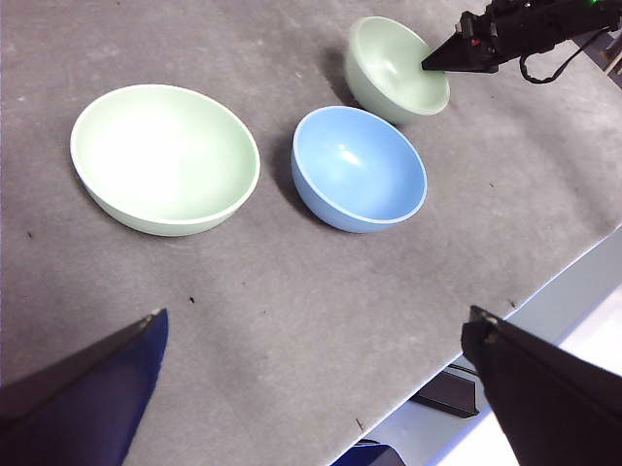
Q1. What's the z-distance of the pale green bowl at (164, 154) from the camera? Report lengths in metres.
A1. 0.397

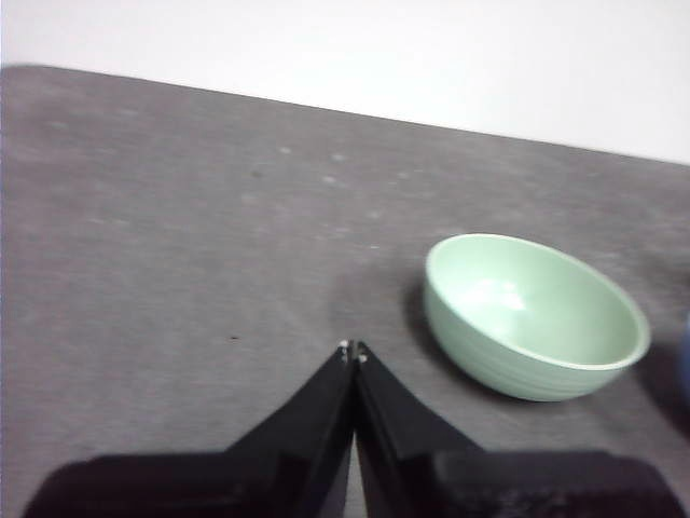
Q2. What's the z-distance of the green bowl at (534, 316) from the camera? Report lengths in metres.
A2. 0.365

